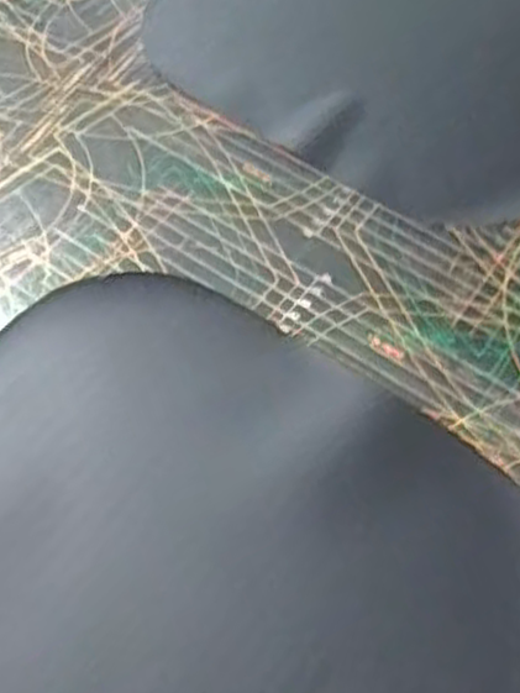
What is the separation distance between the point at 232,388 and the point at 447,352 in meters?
0.115

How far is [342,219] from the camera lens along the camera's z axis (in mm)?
526

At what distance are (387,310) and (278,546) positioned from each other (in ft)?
0.460

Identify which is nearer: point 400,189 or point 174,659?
point 174,659

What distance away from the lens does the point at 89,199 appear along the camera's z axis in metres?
0.534

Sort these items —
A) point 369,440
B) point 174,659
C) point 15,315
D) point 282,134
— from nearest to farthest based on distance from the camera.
point 174,659 → point 369,440 → point 15,315 → point 282,134

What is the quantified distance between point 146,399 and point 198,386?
26mm

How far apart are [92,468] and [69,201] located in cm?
16.6

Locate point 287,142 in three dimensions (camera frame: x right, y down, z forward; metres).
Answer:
(0.016, -0.124, 0.553)

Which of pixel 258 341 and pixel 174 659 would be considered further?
pixel 258 341

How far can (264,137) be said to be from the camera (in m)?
0.557

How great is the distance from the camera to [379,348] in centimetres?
48.4

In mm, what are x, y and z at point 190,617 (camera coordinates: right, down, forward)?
(-29, 116, 419)

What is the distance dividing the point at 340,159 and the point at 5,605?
0.980ft

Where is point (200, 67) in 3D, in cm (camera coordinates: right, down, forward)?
(-3.8, -17.8, 57.9)

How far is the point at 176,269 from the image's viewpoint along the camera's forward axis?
0.512 metres

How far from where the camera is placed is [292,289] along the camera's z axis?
502 millimetres

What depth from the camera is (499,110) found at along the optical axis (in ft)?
1.837

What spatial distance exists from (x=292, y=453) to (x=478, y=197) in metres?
0.196

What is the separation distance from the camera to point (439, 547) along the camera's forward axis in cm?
42.9

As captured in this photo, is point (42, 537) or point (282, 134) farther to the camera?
point (282, 134)

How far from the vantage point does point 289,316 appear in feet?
1.620

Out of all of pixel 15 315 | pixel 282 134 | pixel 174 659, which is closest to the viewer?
pixel 174 659
